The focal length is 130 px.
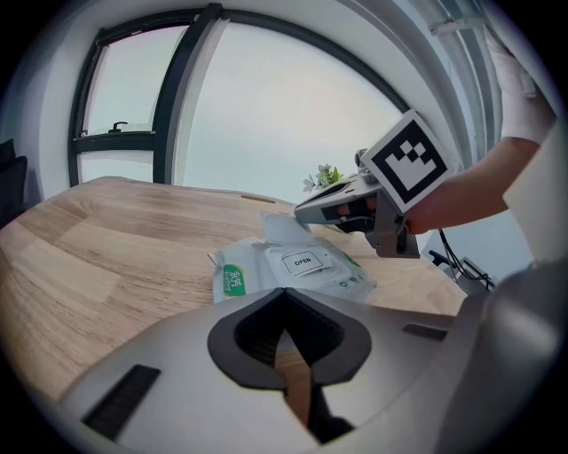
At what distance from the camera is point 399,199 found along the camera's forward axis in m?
0.093

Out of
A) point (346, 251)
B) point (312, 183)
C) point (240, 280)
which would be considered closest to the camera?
point (240, 280)

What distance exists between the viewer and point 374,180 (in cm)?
11.7

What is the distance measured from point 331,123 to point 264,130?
0.431 metres

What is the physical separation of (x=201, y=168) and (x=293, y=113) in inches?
24.41

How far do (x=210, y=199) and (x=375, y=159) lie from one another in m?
0.375

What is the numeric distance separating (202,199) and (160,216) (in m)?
0.138

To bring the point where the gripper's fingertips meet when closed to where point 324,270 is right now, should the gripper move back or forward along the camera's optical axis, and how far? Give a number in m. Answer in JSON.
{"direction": "forward", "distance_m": 0.035}

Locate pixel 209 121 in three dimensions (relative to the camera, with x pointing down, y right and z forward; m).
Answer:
(-0.562, -0.400, 0.558)

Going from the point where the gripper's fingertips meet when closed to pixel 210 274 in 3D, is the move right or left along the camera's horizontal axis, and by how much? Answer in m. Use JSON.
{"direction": "left", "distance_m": 0.094}

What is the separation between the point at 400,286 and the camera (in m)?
0.205

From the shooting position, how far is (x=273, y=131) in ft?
2.187

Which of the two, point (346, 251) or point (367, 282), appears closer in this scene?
point (367, 282)

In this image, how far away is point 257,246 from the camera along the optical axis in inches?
5.95

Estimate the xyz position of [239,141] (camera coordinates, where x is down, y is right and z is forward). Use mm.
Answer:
(-465, -245, 652)

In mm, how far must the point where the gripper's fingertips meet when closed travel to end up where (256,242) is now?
69

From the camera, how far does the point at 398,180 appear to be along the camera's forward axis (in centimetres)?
8.7

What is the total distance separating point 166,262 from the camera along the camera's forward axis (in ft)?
0.430

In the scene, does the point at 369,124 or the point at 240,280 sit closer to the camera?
the point at 240,280

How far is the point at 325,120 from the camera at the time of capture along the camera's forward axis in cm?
68.5

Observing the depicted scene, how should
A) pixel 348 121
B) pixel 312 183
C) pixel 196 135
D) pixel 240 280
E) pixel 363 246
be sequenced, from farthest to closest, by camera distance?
pixel 348 121 → pixel 196 135 → pixel 312 183 → pixel 363 246 → pixel 240 280

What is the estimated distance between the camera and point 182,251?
0.155 meters

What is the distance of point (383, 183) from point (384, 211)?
3.7cm

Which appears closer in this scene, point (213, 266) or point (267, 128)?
point (213, 266)

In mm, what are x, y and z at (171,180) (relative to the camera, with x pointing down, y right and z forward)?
(-261, -649, 625)

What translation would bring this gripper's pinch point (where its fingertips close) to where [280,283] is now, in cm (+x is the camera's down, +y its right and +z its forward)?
(0.3, -1.0, 1.4)

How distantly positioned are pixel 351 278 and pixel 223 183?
807mm
